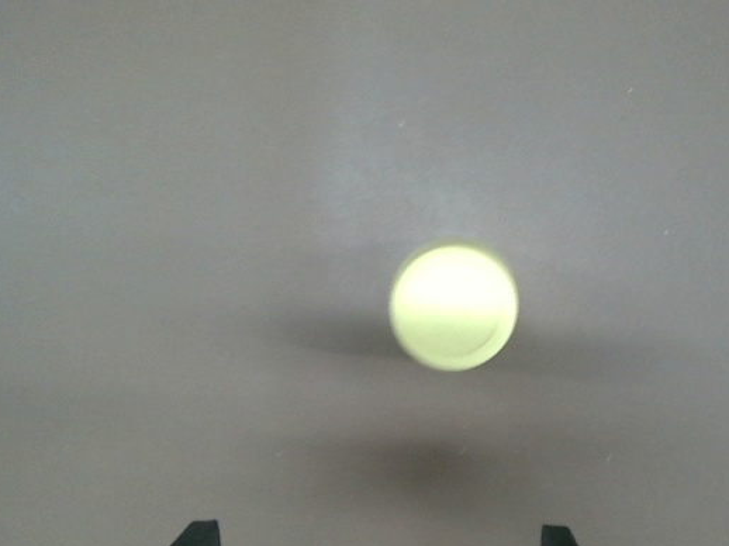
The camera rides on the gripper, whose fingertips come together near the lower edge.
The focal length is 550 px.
Does the direction the gripper faces take it within 3.3 cm of the yellow cup?

No.

How far must I push the gripper forward so the fingertips line up with the yellow cup?

8.6 cm.

